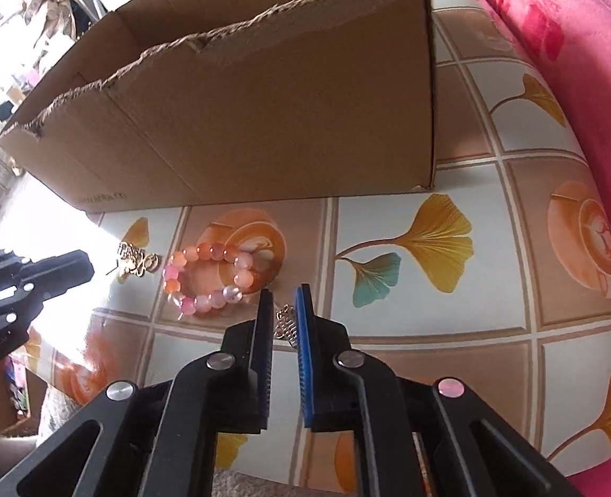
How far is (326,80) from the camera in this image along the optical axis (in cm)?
10.8

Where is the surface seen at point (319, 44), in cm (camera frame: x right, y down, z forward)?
(0.6, -6.8, 9.4)

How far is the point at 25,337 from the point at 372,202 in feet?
0.713

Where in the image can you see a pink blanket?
[602, 108]

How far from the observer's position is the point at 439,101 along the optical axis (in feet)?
0.611

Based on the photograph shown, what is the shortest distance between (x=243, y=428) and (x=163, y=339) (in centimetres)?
12.2

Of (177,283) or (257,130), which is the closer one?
(257,130)

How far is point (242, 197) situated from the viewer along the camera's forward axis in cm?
19.4

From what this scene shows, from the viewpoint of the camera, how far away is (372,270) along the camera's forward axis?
0.156m

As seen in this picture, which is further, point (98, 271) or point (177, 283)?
point (98, 271)

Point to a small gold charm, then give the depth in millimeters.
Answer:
(285, 323), 156 millimeters

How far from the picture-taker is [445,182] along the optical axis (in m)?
0.163

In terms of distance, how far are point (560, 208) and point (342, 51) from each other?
0.135 m

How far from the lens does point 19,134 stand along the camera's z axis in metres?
0.146

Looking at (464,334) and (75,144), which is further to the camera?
(75,144)

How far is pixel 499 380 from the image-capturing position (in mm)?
113

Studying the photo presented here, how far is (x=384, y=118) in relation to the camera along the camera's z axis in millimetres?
123

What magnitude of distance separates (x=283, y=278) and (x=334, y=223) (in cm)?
4.0

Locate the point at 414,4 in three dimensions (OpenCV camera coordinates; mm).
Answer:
(35, -73, 75)
